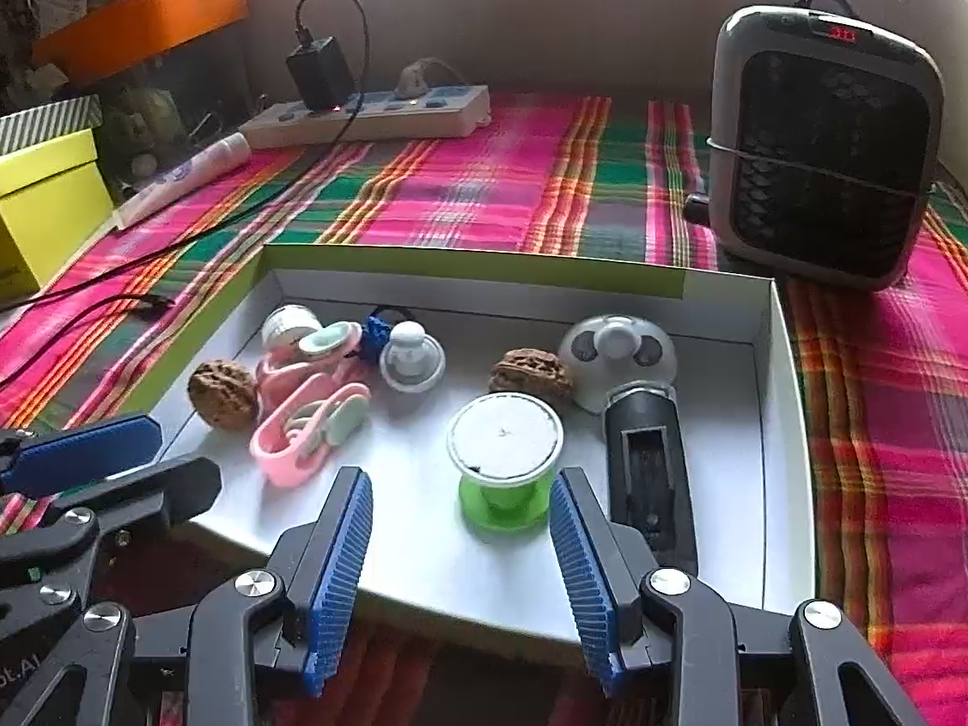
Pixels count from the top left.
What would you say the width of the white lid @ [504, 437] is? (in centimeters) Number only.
3.4
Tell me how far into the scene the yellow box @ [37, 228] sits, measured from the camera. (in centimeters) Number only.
35.8
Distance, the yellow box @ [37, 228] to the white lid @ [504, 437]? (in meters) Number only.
0.463
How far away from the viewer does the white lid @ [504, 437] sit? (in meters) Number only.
0.152
